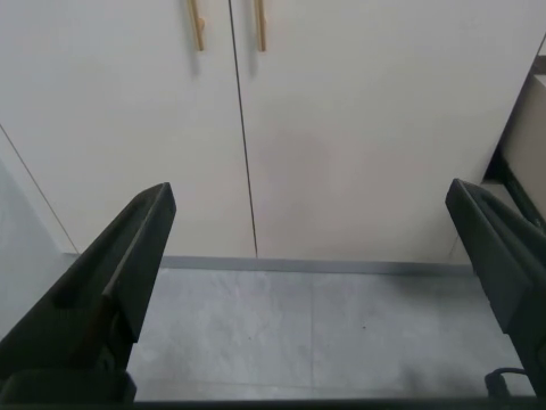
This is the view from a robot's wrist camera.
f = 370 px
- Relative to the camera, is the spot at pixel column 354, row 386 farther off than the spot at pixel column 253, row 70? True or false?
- true
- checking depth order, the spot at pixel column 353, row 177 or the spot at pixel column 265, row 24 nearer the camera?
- the spot at pixel column 265, row 24
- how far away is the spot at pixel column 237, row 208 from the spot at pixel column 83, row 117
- 30.1 cm
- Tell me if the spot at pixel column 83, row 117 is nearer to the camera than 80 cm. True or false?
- true
